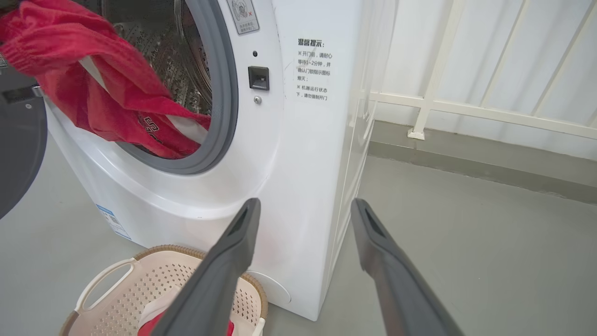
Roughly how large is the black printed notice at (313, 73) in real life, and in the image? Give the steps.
Real size ≈ 4.8 cm
Endpoints: (312, 100), (315, 38)
Apparent size = sqrt((315 - 312)^2 + (100 - 38)^2) = 62 px
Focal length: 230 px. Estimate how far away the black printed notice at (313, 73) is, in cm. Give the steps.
Depth = focal length * real size / apparent size = 230 * 4.8 / 62 = 17.8 cm
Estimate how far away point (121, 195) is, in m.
0.455
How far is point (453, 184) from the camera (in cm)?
83.1
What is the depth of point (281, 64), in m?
0.209
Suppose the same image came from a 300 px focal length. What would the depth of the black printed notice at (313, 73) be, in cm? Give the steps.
Depth = focal length * real size / apparent size = 300 * 4.8 / 62 = 23.2 cm
